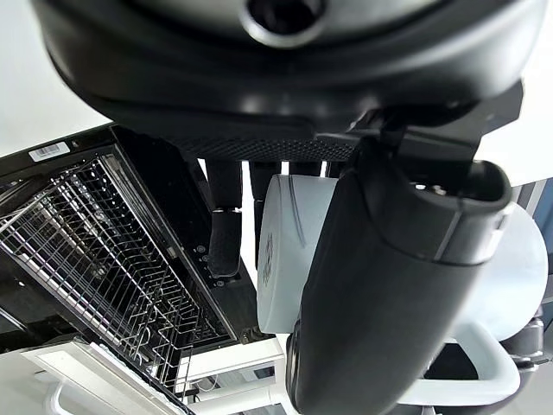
Give me the depth of the surface at (398, 321). (in centimeters) A rough figure will do. -> around 6 centimetres
The surface at (236, 330) or the surface at (487, 330), farther from camera? -> the surface at (236, 330)
Measure the straight-line distance from the surface at (349, 402) to the surface at (398, 321). (in centimeters) A rough figure will do. -> around 4 centimetres
If you stretched a string from the surface at (236, 330) straight to the surface at (487, 330), how long would it be, in centimeters? A rough figure will do. -> around 66 centimetres
Which of these two is further from the camera: the surface at (3, 156), the surface at (64, 387)? -> the surface at (3, 156)
between the surface at (349, 402) and the surface at (80, 222) which is further from camera -> the surface at (80, 222)
Measure the straight-line distance from the surface at (64, 387) to the surface at (3, 156). (in centimeters) A rough figure will do. -> around 34 centimetres
